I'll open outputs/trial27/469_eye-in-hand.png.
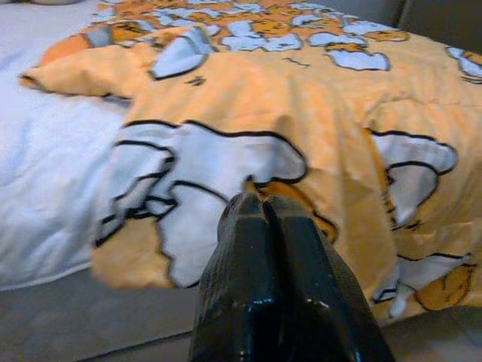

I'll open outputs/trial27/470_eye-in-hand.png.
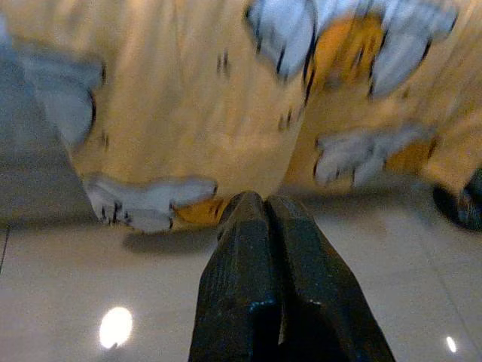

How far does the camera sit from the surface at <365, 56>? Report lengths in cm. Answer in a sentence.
The estimated depth of the surface at <365, 56> from the camera is 47.4 centimetres.
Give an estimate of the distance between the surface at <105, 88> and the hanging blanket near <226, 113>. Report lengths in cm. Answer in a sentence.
The distance from the surface at <105, 88> to the hanging blanket near <226, 113> is 16.9 centimetres.
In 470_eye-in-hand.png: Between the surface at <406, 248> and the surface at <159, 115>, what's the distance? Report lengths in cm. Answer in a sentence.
distance from the surface at <406, 248> to the surface at <159, 115> is roughly 79.6 centimetres
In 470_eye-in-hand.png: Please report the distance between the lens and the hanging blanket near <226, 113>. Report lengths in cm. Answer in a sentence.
The distance between the camera and the hanging blanket near <226, 113> comes out to 46.4 centimetres.
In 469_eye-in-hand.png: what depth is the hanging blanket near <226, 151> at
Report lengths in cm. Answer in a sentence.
The photo places the hanging blanket near <226, 151> at a depth of 35.6 centimetres.
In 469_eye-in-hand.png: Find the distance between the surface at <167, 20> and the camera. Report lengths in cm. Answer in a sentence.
The distance from the camera to the surface at <167, 20> is 84.0 centimetres.
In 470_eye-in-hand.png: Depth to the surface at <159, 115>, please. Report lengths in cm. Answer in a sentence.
The distance between the lens and the surface at <159, 115> is 44.0 centimetres.
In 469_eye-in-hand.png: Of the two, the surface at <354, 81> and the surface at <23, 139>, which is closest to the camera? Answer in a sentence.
Depth-wise, of the surface at <354, 81> and the surface at <23, 139>, the nearer is the surface at <23, 139>.
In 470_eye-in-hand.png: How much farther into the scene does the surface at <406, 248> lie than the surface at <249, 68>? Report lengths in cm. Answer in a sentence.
The front-to-back separation from the surface at <249, 68> back to the surface at <406, 248> is 46.0 centimetres.
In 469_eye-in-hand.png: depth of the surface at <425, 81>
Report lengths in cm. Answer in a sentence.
Along the camera's viewing axis, the surface at <425, 81> is 51.2 centimetres out.
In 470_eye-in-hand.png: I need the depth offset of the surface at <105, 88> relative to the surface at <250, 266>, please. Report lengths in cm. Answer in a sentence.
The depth offset of the surface at <105, 88> relative to the surface at <250, 266> is 34.8 centimetres.
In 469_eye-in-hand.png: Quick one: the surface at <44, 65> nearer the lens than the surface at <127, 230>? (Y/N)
N
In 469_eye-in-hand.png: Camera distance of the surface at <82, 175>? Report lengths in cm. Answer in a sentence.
The distance between the lens and the surface at <82, 175> is 35.2 centimetres.
